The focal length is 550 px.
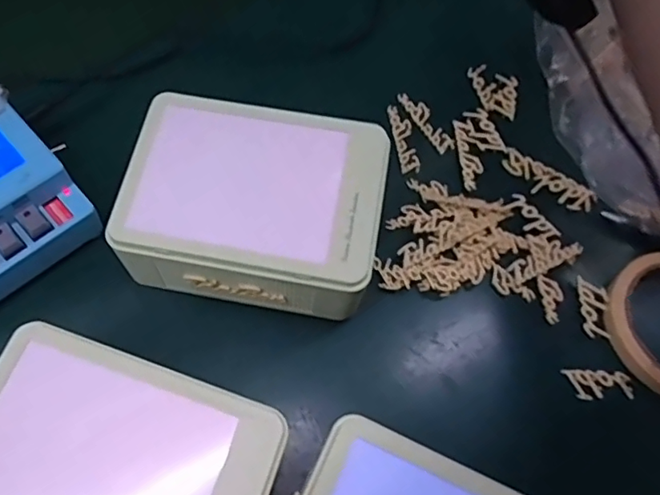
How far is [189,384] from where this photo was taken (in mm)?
248

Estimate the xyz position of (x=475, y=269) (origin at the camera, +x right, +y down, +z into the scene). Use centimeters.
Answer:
(8.8, 1.4, 34.5)

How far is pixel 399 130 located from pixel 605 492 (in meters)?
0.269

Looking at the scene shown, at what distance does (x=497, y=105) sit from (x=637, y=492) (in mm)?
268

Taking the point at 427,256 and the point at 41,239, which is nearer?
the point at 41,239

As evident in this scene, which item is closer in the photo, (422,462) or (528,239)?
(422,462)

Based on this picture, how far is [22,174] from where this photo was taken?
0.957 feet

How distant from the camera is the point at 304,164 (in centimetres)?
43.4

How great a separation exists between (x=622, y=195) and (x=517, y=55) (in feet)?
0.399

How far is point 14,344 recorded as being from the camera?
9.63 inches

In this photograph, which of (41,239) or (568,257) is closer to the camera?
(41,239)

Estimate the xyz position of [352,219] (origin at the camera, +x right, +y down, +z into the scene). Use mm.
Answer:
(11, -15, 292)

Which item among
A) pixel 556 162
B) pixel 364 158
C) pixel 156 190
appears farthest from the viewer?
pixel 156 190

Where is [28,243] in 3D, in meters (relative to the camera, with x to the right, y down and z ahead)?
(-0.169, -0.003, 0.292)

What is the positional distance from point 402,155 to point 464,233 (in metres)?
0.073

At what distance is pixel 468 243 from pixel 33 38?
1.408 ft

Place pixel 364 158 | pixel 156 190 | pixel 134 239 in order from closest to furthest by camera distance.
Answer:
pixel 134 239, pixel 364 158, pixel 156 190

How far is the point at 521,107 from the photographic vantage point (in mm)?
405

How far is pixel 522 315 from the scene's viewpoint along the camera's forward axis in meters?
0.350

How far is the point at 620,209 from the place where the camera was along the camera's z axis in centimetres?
37.4

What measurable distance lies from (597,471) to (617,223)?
158 mm

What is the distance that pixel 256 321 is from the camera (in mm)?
319

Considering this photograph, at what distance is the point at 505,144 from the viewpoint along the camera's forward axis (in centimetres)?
39.6
